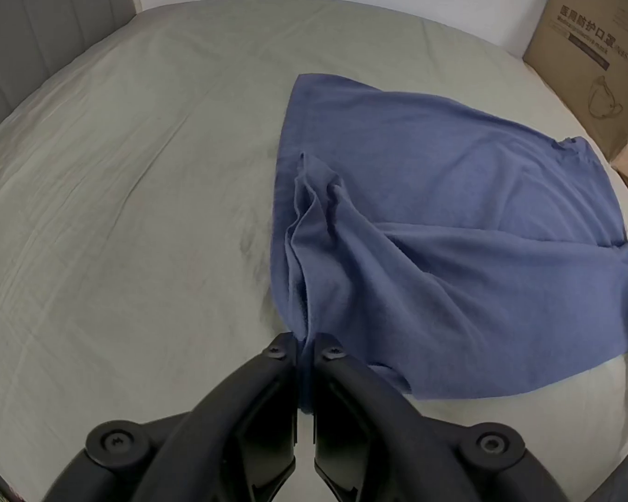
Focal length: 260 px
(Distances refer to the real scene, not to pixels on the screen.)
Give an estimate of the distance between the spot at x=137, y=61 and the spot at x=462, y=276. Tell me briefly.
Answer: My estimate is 0.57 m.
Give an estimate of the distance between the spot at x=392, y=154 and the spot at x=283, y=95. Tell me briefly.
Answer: My estimate is 0.15 m.
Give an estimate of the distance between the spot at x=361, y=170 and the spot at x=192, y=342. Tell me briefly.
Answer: My estimate is 0.19 m.
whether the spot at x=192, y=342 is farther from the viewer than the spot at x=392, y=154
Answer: No
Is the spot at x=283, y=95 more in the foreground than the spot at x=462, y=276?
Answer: No
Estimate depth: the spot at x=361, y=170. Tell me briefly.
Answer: Approximately 0.22 m.
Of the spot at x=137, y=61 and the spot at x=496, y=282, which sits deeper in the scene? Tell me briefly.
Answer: That's the spot at x=137, y=61.
